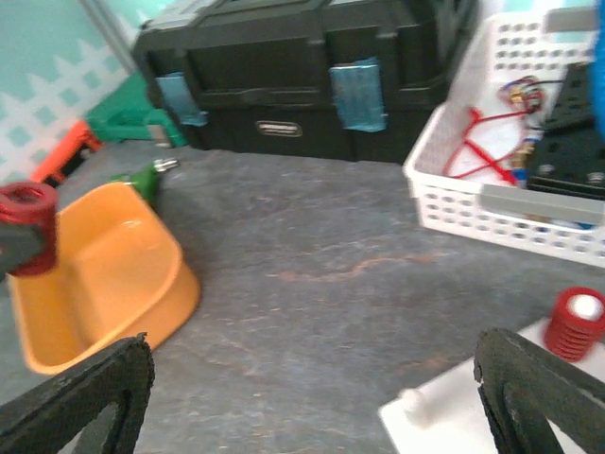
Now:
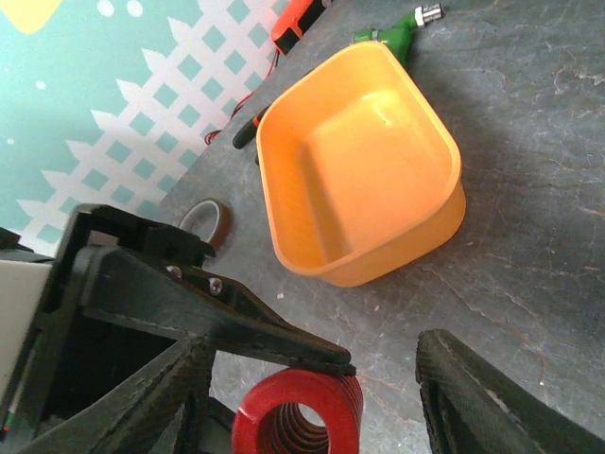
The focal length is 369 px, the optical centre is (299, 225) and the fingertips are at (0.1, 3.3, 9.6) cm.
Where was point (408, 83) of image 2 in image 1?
[148, 209]
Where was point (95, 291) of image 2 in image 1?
out of view
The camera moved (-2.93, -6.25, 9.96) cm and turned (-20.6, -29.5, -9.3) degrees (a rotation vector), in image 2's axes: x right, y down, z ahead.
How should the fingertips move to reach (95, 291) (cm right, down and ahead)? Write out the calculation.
In image 1: out of view, so can't triangulate
Estimated depth ≈ 11.3 cm
Right of the camera ≈ -6.4 cm
Down from the camera ≈ 2.1 cm
Offset = (right, down, depth) − fingertips = (-6.4, 2.1, 11.3) − (0.1, 3.3, 9.6) = (-6.5, -1.2, 1.7) cm
Would closing now pinch that exact spot? no
